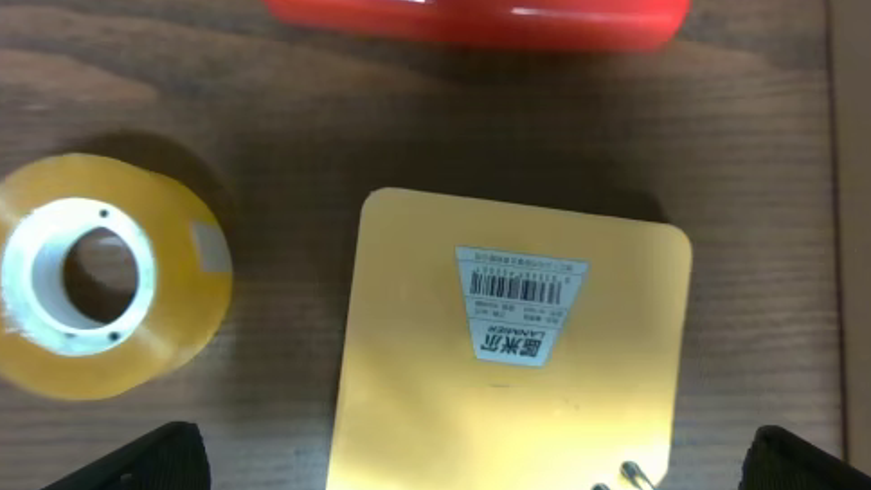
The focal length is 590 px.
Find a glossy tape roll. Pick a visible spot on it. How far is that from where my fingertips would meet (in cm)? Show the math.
Where the fingertips would meet: pixel (464, 457), depth ~ 9.5 cm
Glossy tape roll: pixel (72, 357), depth ~ 13.0 cm
Ahead = object depth - fingertip depth = 13.0 - 9.5 = 3.5 cm
Right of the fingertips ~ -8.8 cm
Down from the fingertips ~ -1.0 cm
Total distance = sqrt(ahead**2 + right**2 + down**2) = sqrt(3.5**2 + (-8.8)**2 + (-1.0)**2) = 9.5 cm
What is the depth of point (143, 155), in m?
0.150
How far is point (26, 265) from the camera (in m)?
0.131
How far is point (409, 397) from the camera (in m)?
0.138
